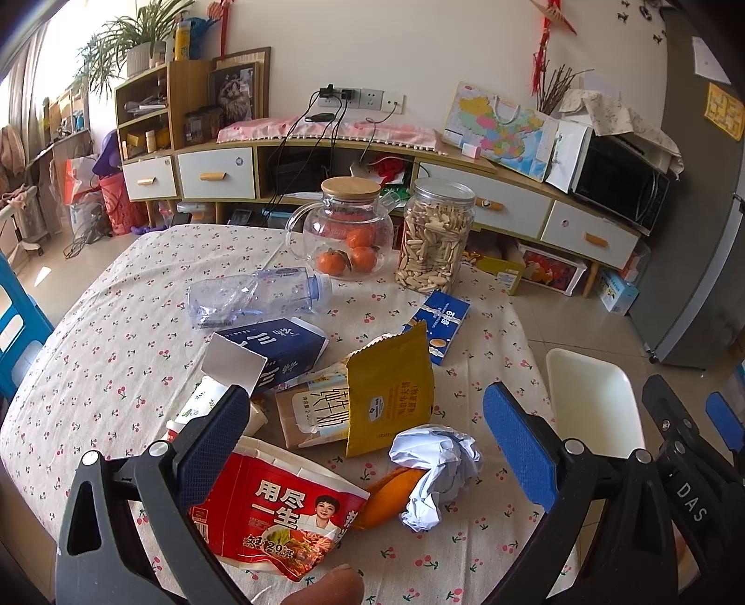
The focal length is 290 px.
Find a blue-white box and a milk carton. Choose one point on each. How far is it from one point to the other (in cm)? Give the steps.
Blue-white box: at (443, 321), depth ≈ 34.5 cm
Milk carton: at (312, 414), depth ≈ 22.1 cm
Difference across the image ≈ 15.5 cm
Depth difference = 34.5 − 22.1 = 12.4 cm
Straight-line distance = √(difference across the image² + depth difference²) = √(15.5² + 12.4²) = 19.8 cm
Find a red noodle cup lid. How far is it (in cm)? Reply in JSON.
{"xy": [280, 512], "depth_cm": 15.4}
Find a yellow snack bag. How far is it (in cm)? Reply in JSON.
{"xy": [391, 396], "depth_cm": 20.5}
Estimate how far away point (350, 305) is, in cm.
38.2
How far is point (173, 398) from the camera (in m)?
0.244
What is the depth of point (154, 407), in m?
0.229
